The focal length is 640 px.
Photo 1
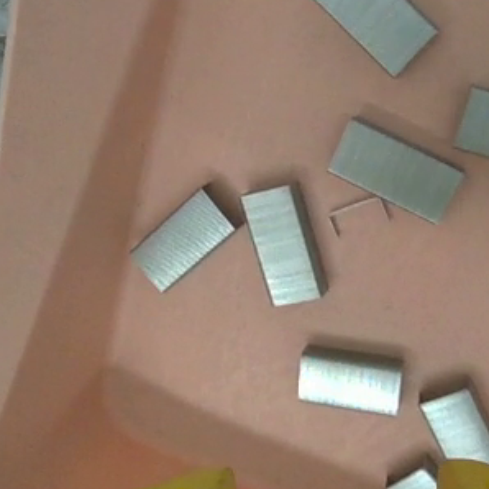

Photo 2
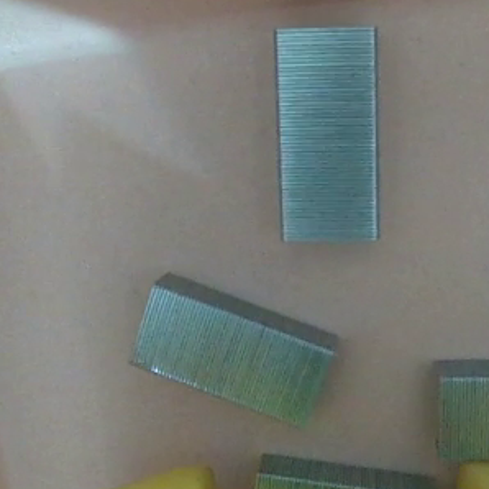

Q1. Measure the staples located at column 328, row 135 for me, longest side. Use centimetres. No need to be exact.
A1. Around 3 centimetres.

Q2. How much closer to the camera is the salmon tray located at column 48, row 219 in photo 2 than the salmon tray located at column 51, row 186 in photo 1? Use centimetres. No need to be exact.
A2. 4 centimetres.

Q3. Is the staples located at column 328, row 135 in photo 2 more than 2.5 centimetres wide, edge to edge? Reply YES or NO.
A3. NO.

